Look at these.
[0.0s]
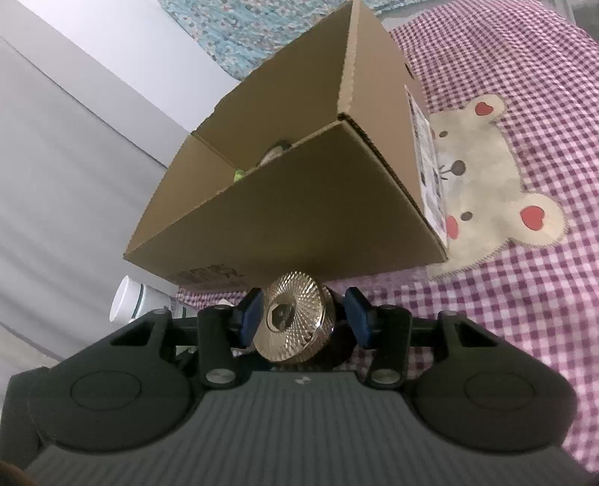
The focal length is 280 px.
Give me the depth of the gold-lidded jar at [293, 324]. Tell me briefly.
Close to 0.13 m.
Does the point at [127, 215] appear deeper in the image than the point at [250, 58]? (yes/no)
no
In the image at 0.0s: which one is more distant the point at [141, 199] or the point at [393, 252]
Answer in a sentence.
That's the point at [141, 199].
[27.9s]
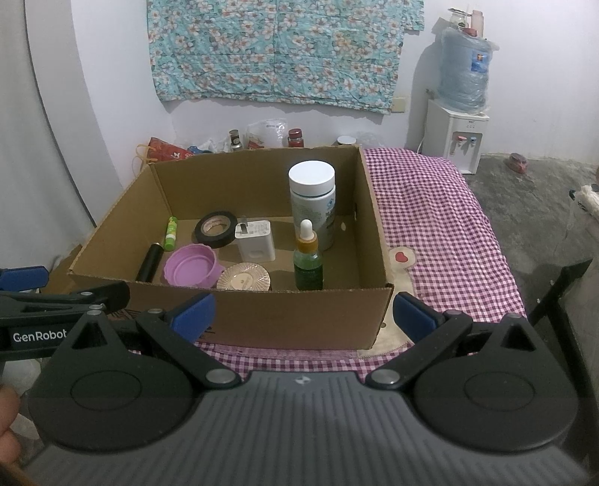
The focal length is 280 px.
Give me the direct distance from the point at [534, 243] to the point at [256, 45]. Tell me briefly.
About 1.59 m apart.
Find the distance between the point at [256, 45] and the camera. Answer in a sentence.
The point at [256, 45] sits about 1.10 m away.
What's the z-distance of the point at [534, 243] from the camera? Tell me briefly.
Looks like 0.97 m.
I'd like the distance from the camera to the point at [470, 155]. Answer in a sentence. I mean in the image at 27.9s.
I'd estimate 1.26 m.
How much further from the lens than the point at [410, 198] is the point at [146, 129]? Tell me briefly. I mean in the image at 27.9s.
About 0.67 m.
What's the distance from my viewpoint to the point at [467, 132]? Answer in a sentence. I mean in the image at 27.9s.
It's roughly 1.16 m from the lens.
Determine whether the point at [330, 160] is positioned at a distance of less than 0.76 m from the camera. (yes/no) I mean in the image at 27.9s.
yes
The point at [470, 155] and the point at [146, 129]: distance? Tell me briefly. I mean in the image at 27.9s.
Straight line: 1.63 m.
